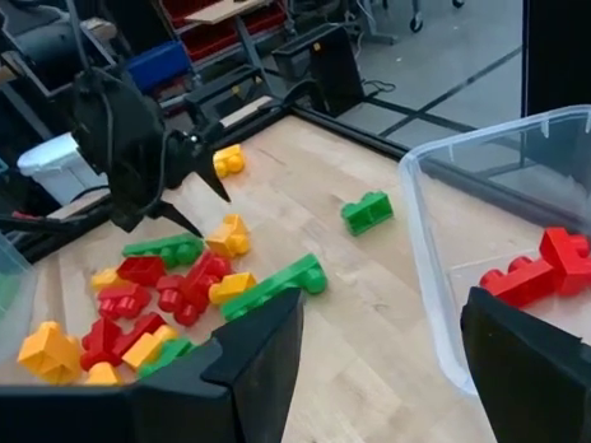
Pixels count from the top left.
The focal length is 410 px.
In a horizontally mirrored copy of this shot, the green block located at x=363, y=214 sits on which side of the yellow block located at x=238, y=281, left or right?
left
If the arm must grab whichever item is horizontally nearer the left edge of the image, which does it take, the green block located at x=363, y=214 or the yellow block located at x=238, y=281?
the yellow block
